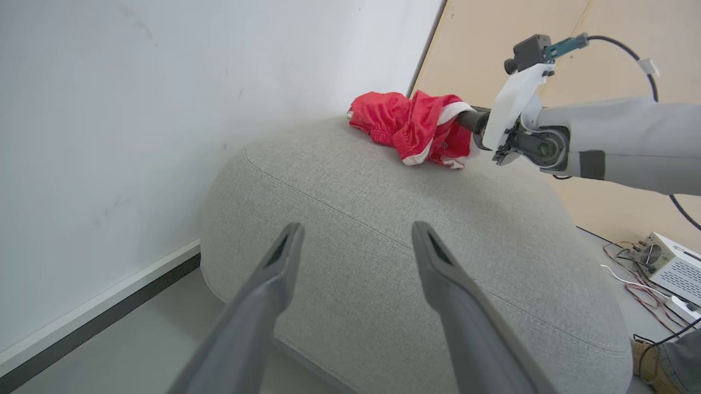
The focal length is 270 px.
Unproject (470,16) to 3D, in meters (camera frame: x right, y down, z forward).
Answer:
(0.586, -0.945, 1.271)

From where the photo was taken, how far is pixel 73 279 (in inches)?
13.34

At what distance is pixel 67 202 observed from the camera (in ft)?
0.971

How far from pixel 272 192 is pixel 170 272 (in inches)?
12.88

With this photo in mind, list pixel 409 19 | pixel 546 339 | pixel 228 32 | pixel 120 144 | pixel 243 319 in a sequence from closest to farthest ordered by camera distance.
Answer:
pixel 243 319, pixel 546 339, pixel 120 144, pixel 228 32, pixel 409 19

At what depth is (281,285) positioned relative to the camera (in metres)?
0.082

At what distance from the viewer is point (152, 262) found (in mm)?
454

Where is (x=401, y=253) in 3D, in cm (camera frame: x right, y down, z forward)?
(5.3, 4.6, 28.1)

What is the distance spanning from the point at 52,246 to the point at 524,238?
56.2cm

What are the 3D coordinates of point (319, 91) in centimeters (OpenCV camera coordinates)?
(-7.9, -30.3, 68.1)

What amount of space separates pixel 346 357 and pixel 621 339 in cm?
30.2

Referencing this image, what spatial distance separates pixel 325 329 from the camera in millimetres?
327

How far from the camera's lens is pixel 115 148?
32.0cm

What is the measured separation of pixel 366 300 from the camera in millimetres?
288

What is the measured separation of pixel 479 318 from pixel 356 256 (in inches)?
8.76

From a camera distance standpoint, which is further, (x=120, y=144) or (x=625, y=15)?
(x=625, y=15)

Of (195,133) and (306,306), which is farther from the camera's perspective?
(195,133)

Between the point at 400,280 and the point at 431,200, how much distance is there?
0.361ft

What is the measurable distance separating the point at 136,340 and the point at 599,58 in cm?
186.6

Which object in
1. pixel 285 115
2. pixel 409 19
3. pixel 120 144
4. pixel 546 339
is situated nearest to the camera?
pixel 546 339

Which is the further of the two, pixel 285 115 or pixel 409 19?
pixel 409 19

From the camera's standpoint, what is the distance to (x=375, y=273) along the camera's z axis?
28.2cm

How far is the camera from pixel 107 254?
14.52 inches
